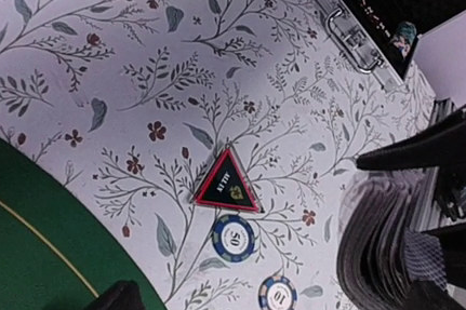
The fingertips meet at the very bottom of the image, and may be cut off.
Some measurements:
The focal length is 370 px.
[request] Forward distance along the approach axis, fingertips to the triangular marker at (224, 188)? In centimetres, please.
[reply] Close to 17.9 centimetres.
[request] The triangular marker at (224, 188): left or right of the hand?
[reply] Left, that's it.
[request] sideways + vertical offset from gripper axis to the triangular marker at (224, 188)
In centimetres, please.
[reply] Move the gripper 4.1 centimetres left and 9.3 centimetres down.
